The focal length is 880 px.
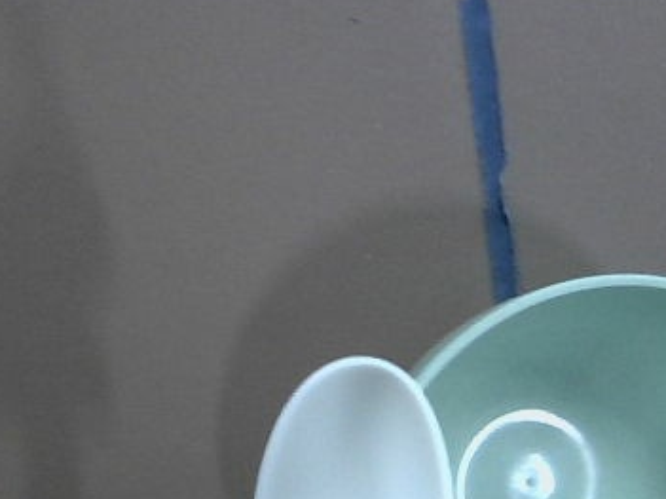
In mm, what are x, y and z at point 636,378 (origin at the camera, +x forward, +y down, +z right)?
(260, 37, 88)

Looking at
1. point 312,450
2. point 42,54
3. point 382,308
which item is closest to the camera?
point 312,450

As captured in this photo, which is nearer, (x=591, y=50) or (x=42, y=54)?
(x=42, y=54)

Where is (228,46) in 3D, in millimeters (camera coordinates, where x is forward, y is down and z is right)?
(262, -60, -31)

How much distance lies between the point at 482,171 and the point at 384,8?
5.9 cm

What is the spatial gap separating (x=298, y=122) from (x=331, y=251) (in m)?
0.040

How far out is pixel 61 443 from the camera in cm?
25.5

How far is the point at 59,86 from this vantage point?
253 millimetres

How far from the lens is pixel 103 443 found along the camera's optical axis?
10.13 inches

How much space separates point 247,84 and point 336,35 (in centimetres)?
3.1

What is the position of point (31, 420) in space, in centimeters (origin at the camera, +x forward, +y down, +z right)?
(25.3, 5.0, -8.8)

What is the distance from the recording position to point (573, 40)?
0.281 meters

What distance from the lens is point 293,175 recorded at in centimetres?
26.6

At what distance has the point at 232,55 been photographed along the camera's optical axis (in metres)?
0.262

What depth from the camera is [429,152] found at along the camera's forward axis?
274 millimetres

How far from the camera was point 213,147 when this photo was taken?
26.2 cm

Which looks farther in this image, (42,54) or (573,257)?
(573,257)

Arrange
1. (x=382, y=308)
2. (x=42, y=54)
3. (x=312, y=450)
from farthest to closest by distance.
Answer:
(x=382, y=308) > (x=42, y=54) > (x=312, y=450)

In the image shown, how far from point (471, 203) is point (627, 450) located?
0.088m

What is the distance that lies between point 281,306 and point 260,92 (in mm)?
65

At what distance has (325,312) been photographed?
10.58 inches

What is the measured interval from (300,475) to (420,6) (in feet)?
0.543

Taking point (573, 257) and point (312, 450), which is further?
point (573, 257)
